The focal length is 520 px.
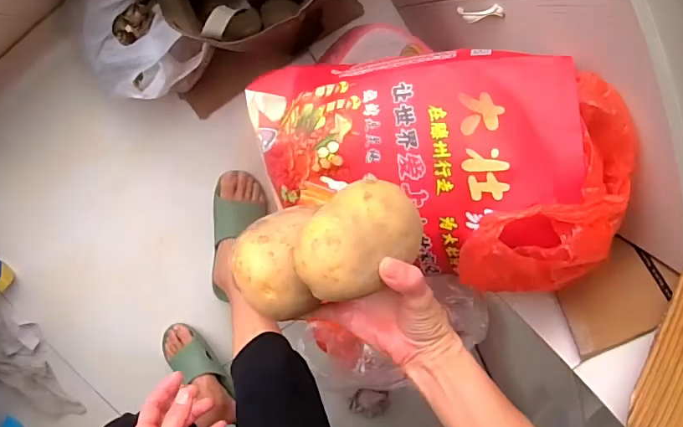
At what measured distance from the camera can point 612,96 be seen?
493 mm

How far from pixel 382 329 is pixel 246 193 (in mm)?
572

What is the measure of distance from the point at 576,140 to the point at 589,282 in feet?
0.79

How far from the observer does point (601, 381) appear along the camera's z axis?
52.0cm

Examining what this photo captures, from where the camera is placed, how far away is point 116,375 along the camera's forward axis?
1.02 meters

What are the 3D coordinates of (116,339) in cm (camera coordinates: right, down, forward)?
(-47.7, 26.6, 99.6)

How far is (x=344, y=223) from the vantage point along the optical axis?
35.5cm

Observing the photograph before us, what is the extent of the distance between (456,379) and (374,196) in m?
0.16

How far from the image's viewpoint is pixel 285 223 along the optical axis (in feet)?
1.36

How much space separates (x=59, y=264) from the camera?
0.93 m

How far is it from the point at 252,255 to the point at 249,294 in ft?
0.10

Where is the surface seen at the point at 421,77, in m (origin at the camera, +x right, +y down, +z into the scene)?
(0.090, -0.150, 0.549)

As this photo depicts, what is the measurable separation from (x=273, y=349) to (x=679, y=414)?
534 millimetres

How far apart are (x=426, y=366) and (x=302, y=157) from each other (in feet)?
0.94

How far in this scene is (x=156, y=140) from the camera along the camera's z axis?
3.008ft

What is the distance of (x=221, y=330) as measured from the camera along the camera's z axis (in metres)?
1.01

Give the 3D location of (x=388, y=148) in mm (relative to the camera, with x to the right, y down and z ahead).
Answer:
(52, -71, 556)

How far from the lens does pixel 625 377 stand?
20.29 inches
